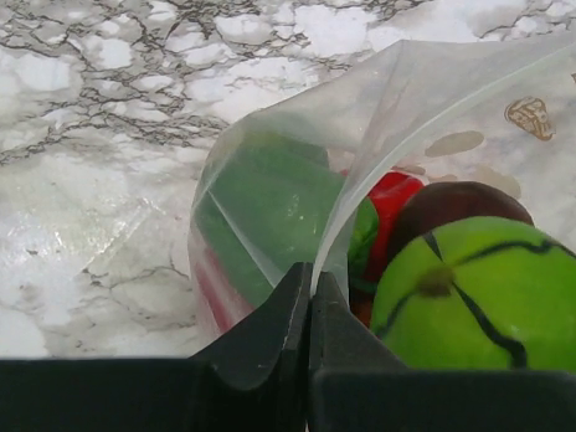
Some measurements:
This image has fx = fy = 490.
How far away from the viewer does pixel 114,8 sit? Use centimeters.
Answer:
34.0 cm
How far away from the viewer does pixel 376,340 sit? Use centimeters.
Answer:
8.7 cm
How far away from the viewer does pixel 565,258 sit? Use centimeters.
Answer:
13.8 cm
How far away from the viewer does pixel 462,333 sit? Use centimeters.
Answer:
13.0 cm
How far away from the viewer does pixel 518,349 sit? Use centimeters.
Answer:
12.4 cm
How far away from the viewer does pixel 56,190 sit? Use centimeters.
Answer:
32.3 cm
